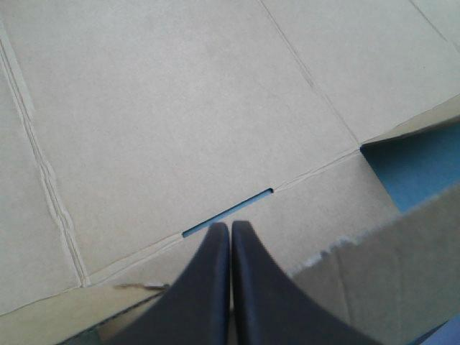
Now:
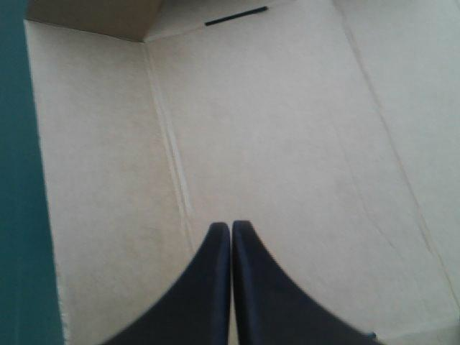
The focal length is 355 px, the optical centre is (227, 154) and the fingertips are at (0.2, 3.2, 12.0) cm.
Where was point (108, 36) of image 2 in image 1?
out of view
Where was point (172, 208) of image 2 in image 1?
[7, 110]
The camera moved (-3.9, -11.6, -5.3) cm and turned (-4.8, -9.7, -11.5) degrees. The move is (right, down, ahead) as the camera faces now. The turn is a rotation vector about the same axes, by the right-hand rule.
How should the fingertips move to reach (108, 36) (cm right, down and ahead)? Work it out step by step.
Match in image 1: out of view, so can't triangulate
Estimated depth ≈ 31.2 cm
Right of the camera ≈ -10.3 cm
Down from the camera ≈ -10.3 cm
Offset = (right, down, depth) - fingertips = (-10.3, -10.3, 31.2) - (0.2, 3.2, 12.0) = (-10.5, -13.5, 19.2) cm
Between the fingers? no
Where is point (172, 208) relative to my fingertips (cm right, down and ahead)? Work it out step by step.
Match in image 1: (7, 110)
Lens distortion: small
Corrected for the turn = (7, 110) rotated by (4.8, 9.7, 11.5) degrees = (94, 50)
Parallax in y = 50 - 208 = -158 px
Pixels from centre = 50 - 154 = -104 px
Depth = (focal length · move down - pixels from centre · move ahead) / parallax = (355 · (-11.6) - (-104) · (-5.3)) / (-158) = (-4118 - 551.2) / (-158) = -4669.2 / (-158) = 29.6 cm
Right of the camera = (x - centre x) · depth / focal length = (172 - 227) · 29.6 / 355 = -4.6 cm
Down from the camera = (y - centre y) · depth / focal length = (208 - 154) · 29.6 / 355 = 4.5 cm
Offset = (right, down, depth) - fingertips = (-4.6, 4.5, 29.6) - (0.2, 3.2, 12.0) = (-4.8, 1.3, 17.6) cm
Between the fingers? no
